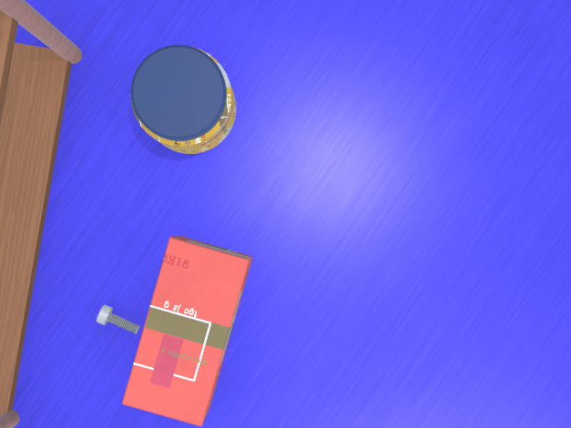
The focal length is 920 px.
Operator: What's the depth to the bolt at <116, 320>?
Robot: roughly 72.9 centimeters
Operator: In this photo, does the jar at <183, 99> lie less than 100 centimeters from the point the shot was taken from? (Y/N)
Robot: Y
Operator: For this image, determine the depth of the box at <187, 330>.
Robot: roughly 66.1 centimeters
Operator: What is the distance between the camera and the spot at <178, 265>?
Robot: roughly 66.2 centimeters
Operator: Work out how far the spot at <168, 218> is from the camera's viewpoint.
Robot: roughly 74.0 centimeters
Operator: Need depth of the spot at <172, 411> from the camera.
Robot: roughly 66.0 centimeters
Operator: From the camera, how far is the spot at <67, 364>?
Robot: roughly 73.8 centimeters
